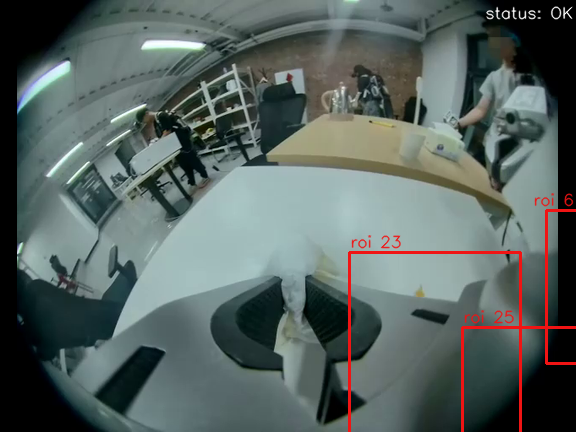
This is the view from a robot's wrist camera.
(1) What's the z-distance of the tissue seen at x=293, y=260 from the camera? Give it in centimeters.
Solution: 11.8
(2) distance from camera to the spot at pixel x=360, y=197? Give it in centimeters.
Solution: 17.1
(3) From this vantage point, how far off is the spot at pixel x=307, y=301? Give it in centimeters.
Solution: 9.7
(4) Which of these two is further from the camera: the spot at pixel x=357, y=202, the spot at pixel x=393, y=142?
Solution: spot at pixel x=393, y=142
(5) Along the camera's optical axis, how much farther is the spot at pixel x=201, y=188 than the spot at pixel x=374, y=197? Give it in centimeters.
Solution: 177.3
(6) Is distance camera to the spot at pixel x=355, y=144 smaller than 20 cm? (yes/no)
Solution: no
